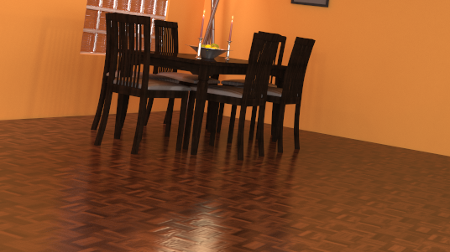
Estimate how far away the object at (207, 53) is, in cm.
515.7
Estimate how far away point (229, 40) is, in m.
5.394
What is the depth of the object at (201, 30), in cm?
488.8
